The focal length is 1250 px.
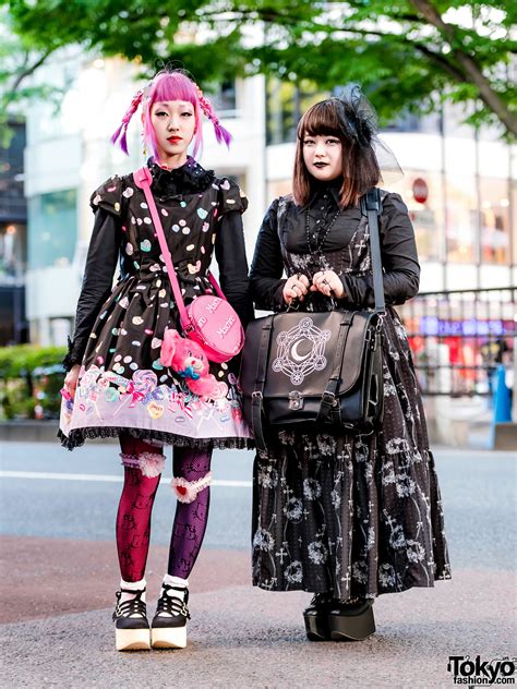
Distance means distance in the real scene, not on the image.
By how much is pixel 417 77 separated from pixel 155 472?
12.0 metres

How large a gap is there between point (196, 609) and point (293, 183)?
1.69 m

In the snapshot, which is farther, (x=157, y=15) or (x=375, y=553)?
(x=157, y=15)

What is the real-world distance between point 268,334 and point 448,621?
1.29 metres

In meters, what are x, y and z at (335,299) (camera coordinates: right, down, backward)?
(0.25, -0.15, -4.12)

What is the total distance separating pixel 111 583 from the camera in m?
5.68

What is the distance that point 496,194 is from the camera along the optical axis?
35.0m

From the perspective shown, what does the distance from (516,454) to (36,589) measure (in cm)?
810

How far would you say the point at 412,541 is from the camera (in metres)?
3.98

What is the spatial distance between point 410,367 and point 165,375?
834 mm

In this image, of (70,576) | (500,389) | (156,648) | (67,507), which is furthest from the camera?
(500,389)

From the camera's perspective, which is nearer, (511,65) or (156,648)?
(156,648)

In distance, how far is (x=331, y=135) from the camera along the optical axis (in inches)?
165

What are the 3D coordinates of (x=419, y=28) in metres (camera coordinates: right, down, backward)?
(1.85, -3.64, -14.43)

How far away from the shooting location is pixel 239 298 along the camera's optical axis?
4211mm

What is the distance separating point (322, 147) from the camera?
165 inches

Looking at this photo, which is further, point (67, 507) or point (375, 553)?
point (67, 507)

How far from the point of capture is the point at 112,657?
3875mm

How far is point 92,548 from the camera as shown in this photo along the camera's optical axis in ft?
22.9

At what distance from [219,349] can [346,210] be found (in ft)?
2.18

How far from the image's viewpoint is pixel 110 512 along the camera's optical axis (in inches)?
342

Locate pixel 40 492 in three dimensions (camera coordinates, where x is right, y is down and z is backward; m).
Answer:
(-1.74, 1.18, -10.02)

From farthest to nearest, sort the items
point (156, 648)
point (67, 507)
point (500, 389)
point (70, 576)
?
point (500, 389) > point (67, 507) > point (70, 576) > point (156, 648)
